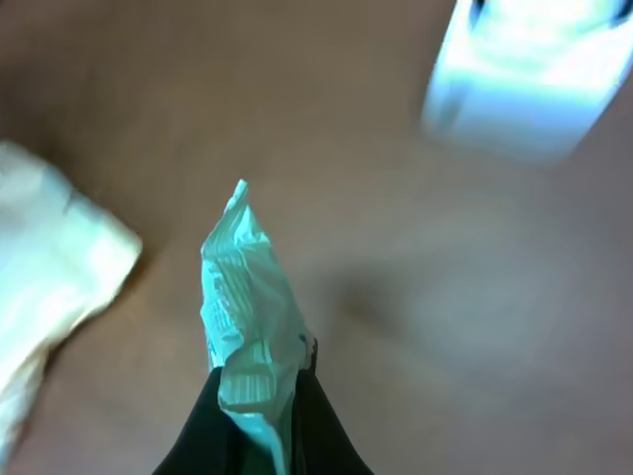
Of the pair the scanner seen at (532, 79) and the point at (334, 44), the one farther out is the point at (334, 44).
In terms of distance to the camera, between the point at (422, 424) and the point at (230, 155) the larger belongs to the point at (230, 155).
Of the point at (212, 152) and the point at (575, 275), the camera is closer to the point at (575, 275).
In the comparison between the point at (557, 371) and the point at (339, 119), the closer to the camera is the point at (557, 371).
